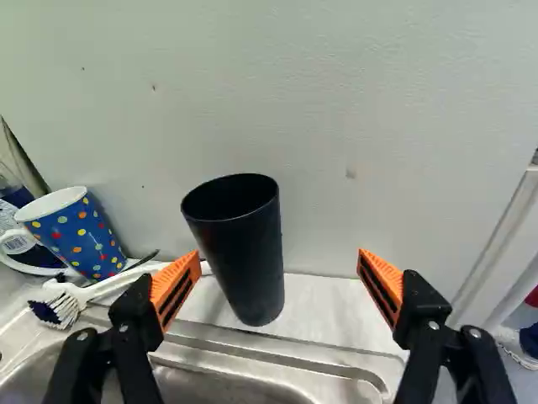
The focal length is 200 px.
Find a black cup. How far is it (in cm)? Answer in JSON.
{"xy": [247, 262], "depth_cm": 17.3}
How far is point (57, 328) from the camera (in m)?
0.266
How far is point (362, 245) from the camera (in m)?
0.251
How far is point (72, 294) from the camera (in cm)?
26.9
